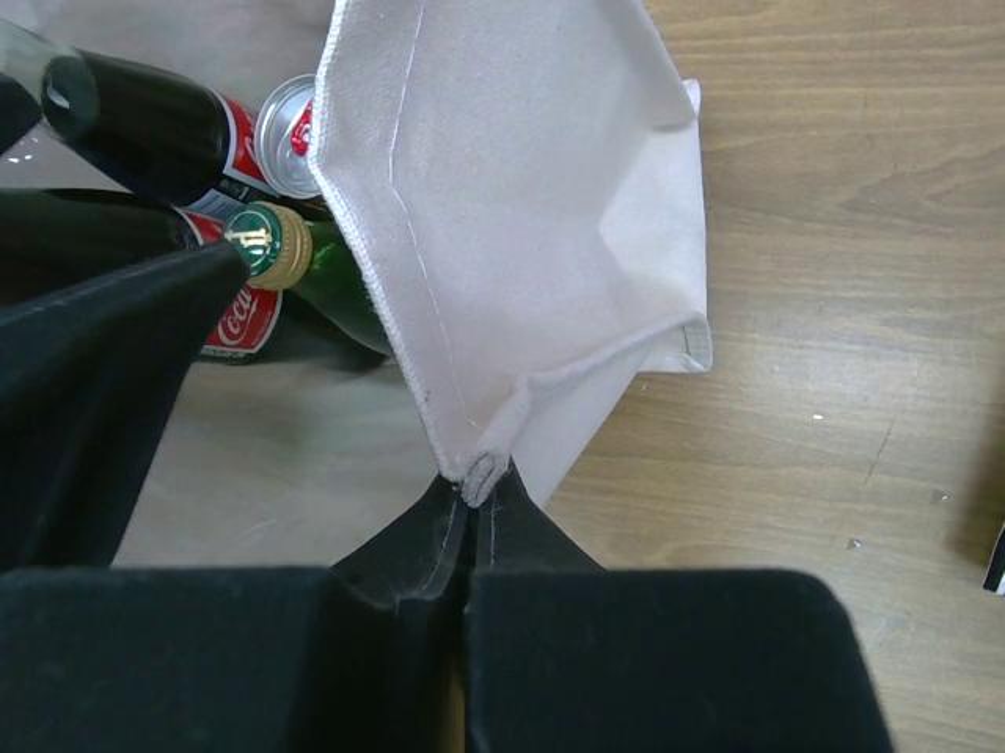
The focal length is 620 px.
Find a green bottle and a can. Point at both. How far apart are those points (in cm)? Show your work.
Green bottle: pixel (294, 254), depth ≈ 20.6 cm
Can: pixel (288, 113), depth ≈ 26.0 cm
Gap in the image plane ≈ 7.5 cm
Depth gap = 26.0 - 20.6 = 5.4 cm
Straight-line distance = √(gap in the image plane² + depth gap²) = √(7.5² + 5.4²) = 9.2 cm
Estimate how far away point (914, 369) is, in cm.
30.8
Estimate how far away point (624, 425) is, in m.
0.350
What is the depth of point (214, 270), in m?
0.128
